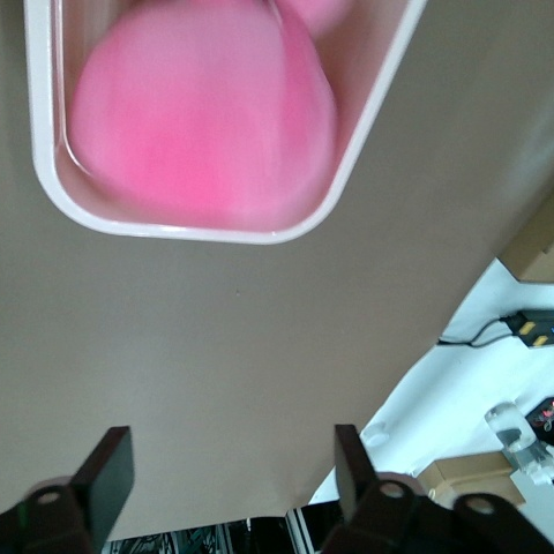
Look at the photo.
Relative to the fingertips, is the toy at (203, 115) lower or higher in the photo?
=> higher
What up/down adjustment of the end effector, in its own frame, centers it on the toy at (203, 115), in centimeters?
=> 16.0 cm up
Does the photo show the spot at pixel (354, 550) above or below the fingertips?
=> below
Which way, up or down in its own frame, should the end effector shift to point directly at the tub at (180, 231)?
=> up
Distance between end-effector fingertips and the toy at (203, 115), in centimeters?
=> 24.7 cm
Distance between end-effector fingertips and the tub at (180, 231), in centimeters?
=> 22.3 cm
